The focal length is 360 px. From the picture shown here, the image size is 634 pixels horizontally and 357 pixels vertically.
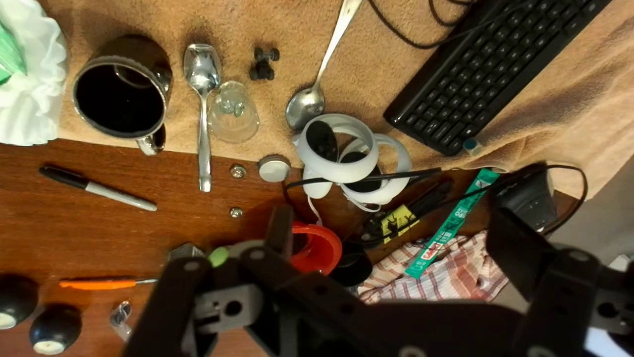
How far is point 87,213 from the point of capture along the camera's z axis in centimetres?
48.7

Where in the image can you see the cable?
[415, 173]

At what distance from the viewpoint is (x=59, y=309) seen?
0.590 meters

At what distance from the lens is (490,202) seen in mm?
608

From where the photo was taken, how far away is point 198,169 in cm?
47.3

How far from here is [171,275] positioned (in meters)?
0.102

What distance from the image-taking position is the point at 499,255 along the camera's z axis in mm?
149

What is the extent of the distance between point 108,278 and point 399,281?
0.506 m

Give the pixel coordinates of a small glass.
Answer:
(233,116)

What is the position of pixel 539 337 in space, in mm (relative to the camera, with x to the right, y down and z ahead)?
(44, 32, 73)

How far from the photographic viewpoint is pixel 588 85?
0.484 metres

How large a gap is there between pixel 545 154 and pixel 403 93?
28.6cm

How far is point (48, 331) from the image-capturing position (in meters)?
0.562

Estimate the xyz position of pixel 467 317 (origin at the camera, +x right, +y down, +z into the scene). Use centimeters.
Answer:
(3.7, 3.4, 9.0)

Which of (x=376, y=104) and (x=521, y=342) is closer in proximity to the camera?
(x=521, y=342)

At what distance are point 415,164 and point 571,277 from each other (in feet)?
1.448

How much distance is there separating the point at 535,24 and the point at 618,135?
11.74 inches

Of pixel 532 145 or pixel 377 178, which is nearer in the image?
pixel 377 178

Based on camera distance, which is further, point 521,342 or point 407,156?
point 407,156
